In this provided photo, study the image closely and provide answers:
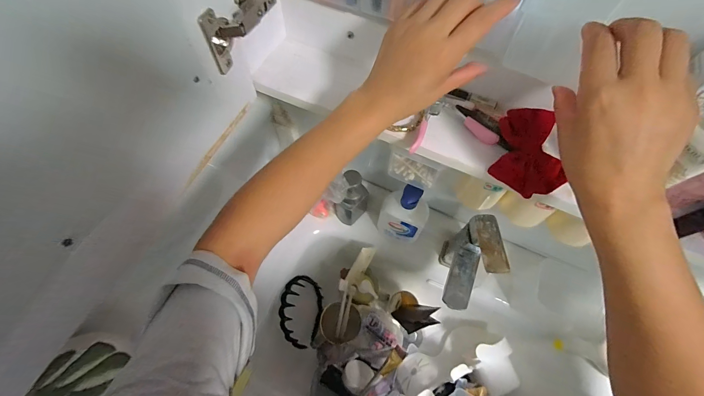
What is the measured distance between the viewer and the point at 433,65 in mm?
255

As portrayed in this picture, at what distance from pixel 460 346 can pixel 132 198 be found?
2.278 ft

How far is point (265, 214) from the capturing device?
0.30 metres

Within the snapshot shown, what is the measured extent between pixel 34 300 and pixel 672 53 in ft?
1.58

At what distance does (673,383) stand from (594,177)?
0.495 feet

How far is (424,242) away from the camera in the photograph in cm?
74.4

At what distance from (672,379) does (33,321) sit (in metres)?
0.47

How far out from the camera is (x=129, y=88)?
0.26 metres

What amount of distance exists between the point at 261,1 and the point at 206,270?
28.1cm

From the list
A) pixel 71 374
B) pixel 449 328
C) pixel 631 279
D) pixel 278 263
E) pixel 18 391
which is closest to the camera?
pixel 631 279

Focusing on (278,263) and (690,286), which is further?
(278,263)

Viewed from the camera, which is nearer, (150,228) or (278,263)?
(150,228)

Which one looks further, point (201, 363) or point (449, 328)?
point (449, 328)

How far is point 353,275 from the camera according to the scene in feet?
2.07

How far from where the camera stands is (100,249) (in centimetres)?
27.2

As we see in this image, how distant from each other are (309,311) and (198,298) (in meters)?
0.45

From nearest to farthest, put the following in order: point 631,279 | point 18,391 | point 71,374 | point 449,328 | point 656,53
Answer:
point 656,53
point 631,279
point 18,391
point 71,374
point 449,328

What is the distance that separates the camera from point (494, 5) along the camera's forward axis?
23.9 cm

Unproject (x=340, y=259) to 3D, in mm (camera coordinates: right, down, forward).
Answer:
(-28, 148, 731)

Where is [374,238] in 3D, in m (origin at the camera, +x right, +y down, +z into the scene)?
(0.052, 0.093, 0.703)

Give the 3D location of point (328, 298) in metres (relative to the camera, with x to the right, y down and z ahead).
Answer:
(-0.056, 0.241, 0.728)

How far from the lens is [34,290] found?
0.23 meters

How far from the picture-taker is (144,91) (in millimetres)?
270
